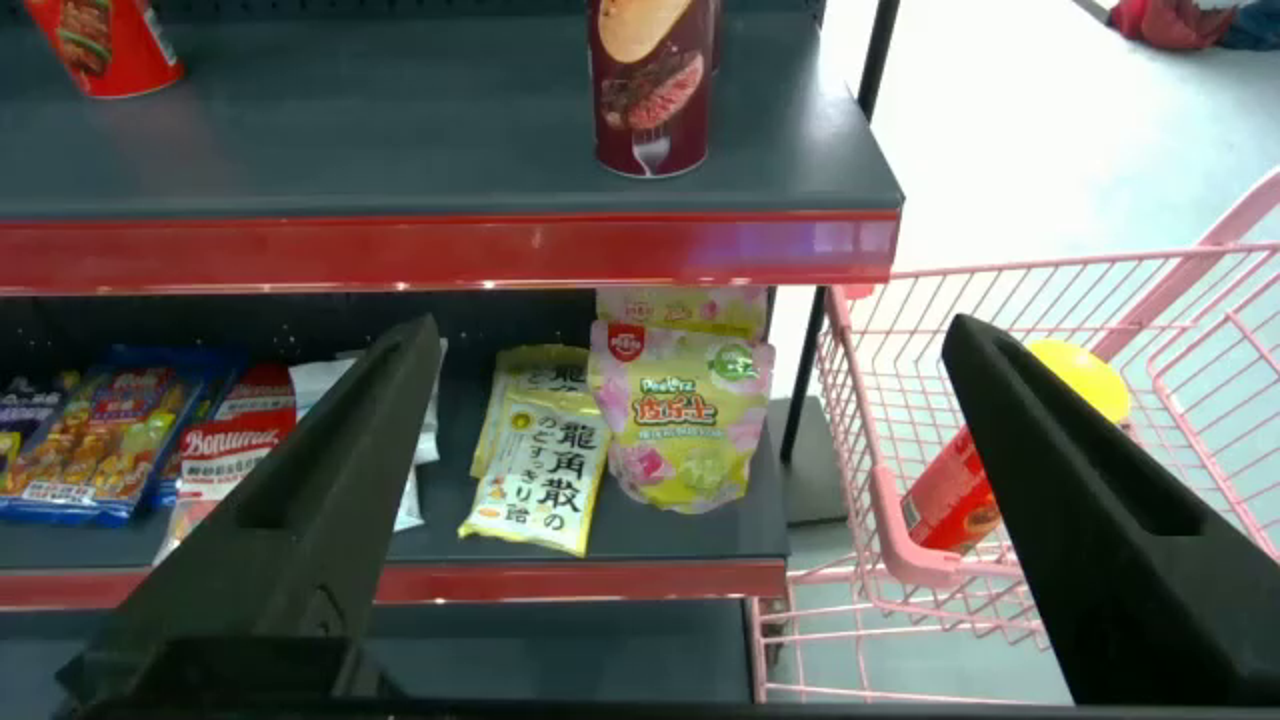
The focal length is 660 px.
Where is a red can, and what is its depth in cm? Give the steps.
Position in the image: (651, 37)
Edges: (593, 89), (709, 89)
Span in pixels = 709 - 593 = 116 px
True span: about 6.0 cm
Depth = focal length * true span / span in pixels = 660 * 6.0 / 116 = 34.1 cm
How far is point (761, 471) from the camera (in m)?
0.73
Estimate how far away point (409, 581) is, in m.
0.68
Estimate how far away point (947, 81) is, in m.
2.53
